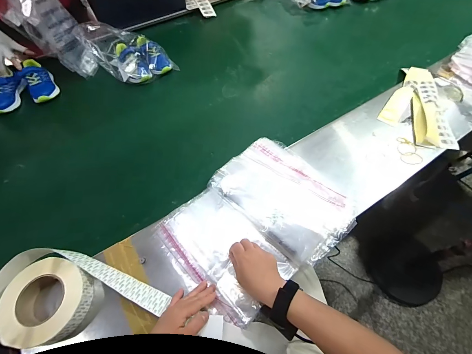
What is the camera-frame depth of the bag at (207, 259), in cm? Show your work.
Edges: (162, 218), (257, 313)
Physical span across the view ~ 27.9 cm
Apparent span = sqrt((257 - 162)**2 + (313 - 218)**2) = 134 px
Focal length ~ 240 px
Depth = focal length * physical span / apparent span = 240 * 27.9 / 134 = 50.0 cm
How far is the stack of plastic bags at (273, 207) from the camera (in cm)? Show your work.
Edges: (235, 156), (336, 244)
Physical span across the view ~ 29.9 cm
Apparent span = sqrt((336 - 235)**2 + (244 - 156)**2) = 134 px
Depth = focal length * physical span / apparent span = 240 * 29.9 / 134 = 53.6 cm
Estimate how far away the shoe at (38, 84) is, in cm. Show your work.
Edges: (28, 59), (48, 100)
Physical span across the view ~ 14.8 cm
Apparent span = sqrt((48 - 28)**2 + (100 - 59)**2) = 46 px
Depth = focal length * physical span / apparent span = 240 * 14.8 / 46 = 77.2 cm
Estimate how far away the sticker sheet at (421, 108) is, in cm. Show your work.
Edges: (388, 100), (459, 148)
Physical span across the view ~ 26.1 cm
Apparent span = sqrt((459 - 388)**2 + (148 - 100)**2) = 86 px
Depth = focal length * physical span / apparent span = 240 * 26.1 / 86 = 72.8 cm
